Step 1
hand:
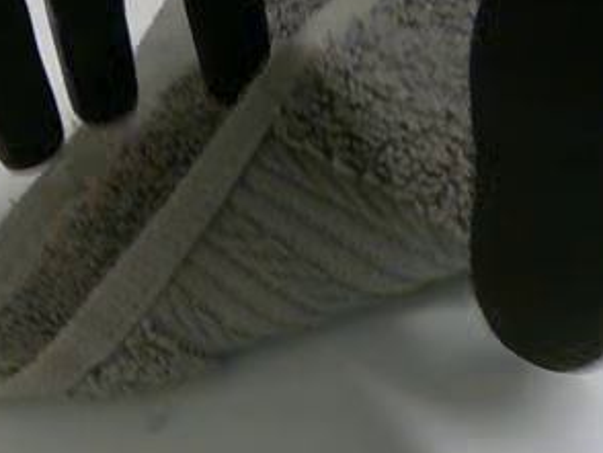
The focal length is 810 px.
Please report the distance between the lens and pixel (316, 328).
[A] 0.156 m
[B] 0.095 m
A

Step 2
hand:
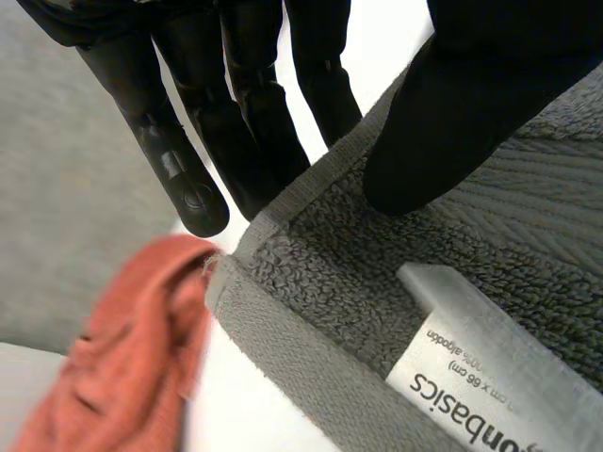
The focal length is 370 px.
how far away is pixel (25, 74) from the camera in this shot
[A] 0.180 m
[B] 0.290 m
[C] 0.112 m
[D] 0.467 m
D

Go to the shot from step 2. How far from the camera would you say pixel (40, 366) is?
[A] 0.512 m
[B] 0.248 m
A

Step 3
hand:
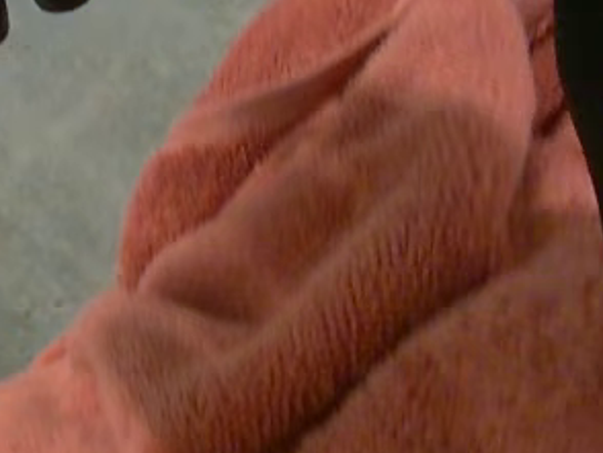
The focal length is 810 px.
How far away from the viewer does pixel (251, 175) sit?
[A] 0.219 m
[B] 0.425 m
A

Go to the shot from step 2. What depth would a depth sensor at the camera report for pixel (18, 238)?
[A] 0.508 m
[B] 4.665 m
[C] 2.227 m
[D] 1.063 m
A

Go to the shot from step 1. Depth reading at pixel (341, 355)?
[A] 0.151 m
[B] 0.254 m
A

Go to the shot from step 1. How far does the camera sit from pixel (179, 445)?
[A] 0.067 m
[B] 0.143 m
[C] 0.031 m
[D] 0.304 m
B

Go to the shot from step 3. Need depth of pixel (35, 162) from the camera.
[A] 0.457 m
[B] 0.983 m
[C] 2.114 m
A

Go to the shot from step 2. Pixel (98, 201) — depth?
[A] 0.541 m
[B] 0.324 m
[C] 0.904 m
A

